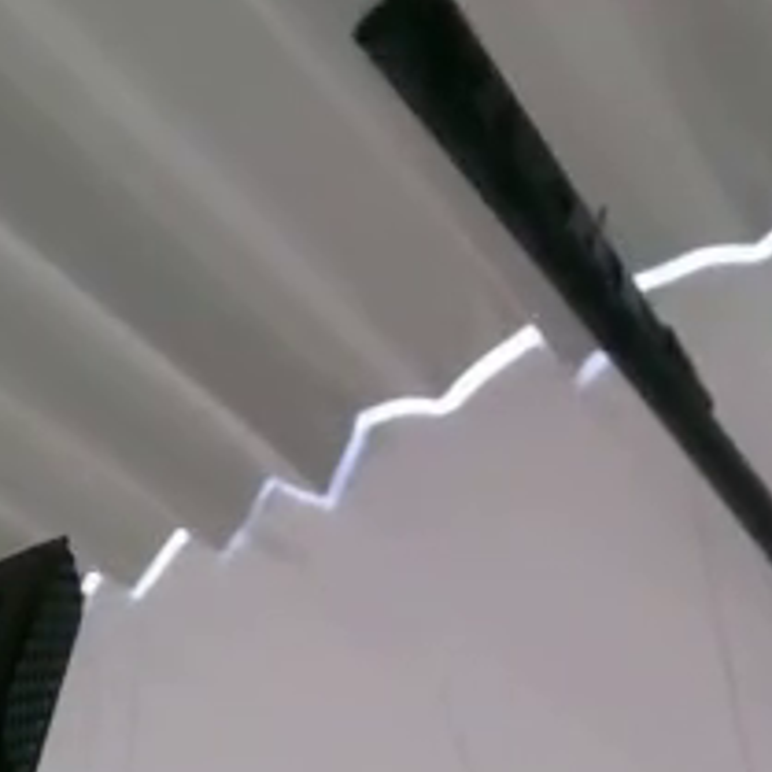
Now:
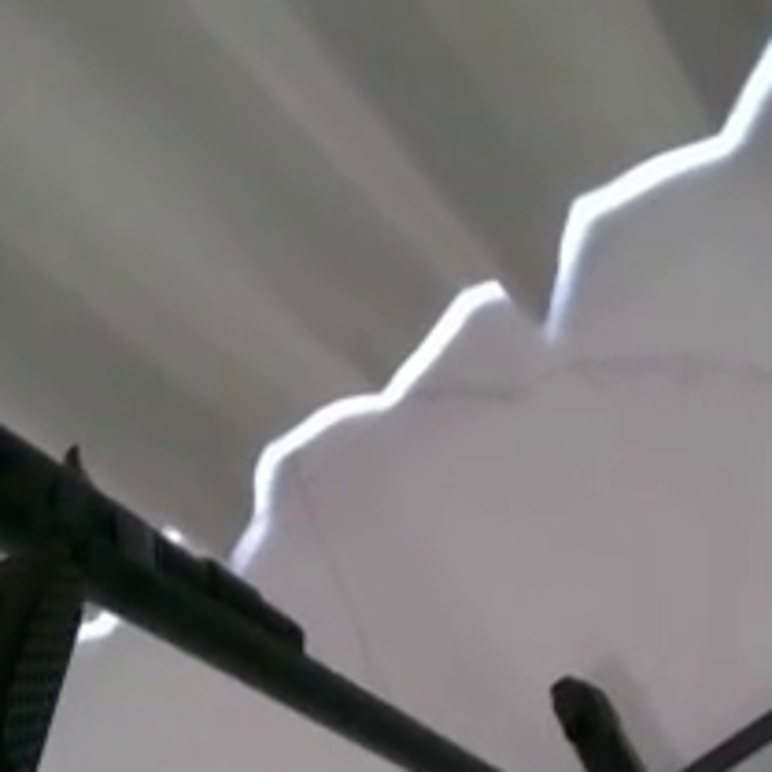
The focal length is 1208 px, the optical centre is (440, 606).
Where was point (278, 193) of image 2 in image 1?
[715, 32]
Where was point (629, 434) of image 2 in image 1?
out of view
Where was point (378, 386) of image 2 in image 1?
[755, 237]
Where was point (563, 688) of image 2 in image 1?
out of view
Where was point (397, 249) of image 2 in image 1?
out of view
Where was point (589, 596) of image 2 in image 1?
out of view
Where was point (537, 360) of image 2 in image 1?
out of view
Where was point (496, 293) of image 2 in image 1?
out of view
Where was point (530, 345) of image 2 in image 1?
out of view
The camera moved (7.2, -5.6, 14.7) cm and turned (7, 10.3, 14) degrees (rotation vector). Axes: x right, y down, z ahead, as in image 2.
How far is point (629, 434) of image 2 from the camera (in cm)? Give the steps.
Same point in image 1: out of view, so can't triangulate
Depth by eye ~ 106.5 cm
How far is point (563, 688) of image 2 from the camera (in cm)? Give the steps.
Same point in image 1: out of view, so can't triangulate
Depth by eye ~ 95.6 cm
